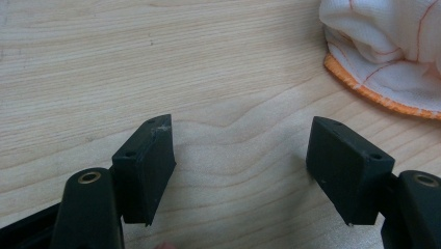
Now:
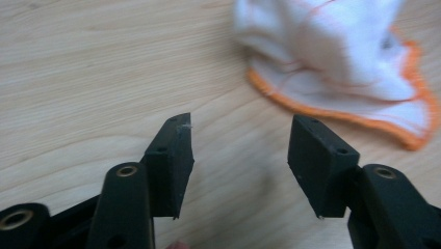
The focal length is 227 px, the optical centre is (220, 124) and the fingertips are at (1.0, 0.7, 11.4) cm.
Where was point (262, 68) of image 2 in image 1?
[344, 58]
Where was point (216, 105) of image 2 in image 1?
[293, 95]
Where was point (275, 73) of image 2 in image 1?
[362, 63]
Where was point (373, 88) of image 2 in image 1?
out of view
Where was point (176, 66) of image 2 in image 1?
[245, 50]
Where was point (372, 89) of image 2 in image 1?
out of view
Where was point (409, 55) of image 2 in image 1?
out of view
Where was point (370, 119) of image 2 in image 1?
out of view
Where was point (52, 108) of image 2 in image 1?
[115, 87]
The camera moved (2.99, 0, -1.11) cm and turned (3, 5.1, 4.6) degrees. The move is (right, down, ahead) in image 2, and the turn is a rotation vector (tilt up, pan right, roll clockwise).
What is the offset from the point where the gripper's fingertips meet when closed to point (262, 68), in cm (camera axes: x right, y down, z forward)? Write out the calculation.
In image 1: (344, 58)
Lens distortion: small
Without the rotation = (344, 58) rotated by (-3, -5.1, -4.6) degrees = (313, 65)
Disparity in x = 313 - 262 = 51 px
Pixels from centre = 313 - 220 = 93 px
Depth = (focal length * move right - pixels from centre * move ahead) / disparity = (227 * 2.99 - 93 * (-1.11)) / 51 = (678.73 - (-103.23)) / 51 = 781.96 / 51 = 15.3 cm
Right of the camera = (x - centre x) * depth / focal length = (262 - 220) * 15.3 / 227 = 2.8 cm
Down from the camera = (y - centre y) * depth / focal length = (68 - 124) * 15.3 / 227 = -3.8 cm
From the fingertips = (right, down, depth) - fingertips = (2.8, -3.8, 15.3) - (1.0, 0.7, 11.4) = (1.8, -4.5, 3.9) cm
Between the fingers? no
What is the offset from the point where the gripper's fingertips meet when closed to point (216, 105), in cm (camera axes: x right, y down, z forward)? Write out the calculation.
In image 1: (293, 95)
Lens distortion: small
Without the rotation = (293, 95) rotated by (-3, -5.1, -4.6) degrees = (269, 103)
Disparity in x = 269 - 216 = 53 px
Pixels from centre = 269 - 220 = 49 px
Depth = (focal length * move right - pixels from centre * move ahead) / disparity = (227 * 2.99 - 49 * (-1.11)) / 53 = (678.73 - (-54.39)) / 53 = 733.12 / 53 = 13.8 cm
Right of the camera = (x - centre x) * depth / focal length = (216 - 220) * 13.8 / 227 = -0.2 cm
Down from the camera = (y - centre y) * depth / focal length = (105 - 124) * 13.8 / 227 = -1.2 cm
From the fingertips = (right, down, depth) - fingertips = (-0.2, -1.2, 13.8) - (1.0, 0.7, 11.4) = (-1.2, -1.9, 2.4) cm
Between the fingers? no
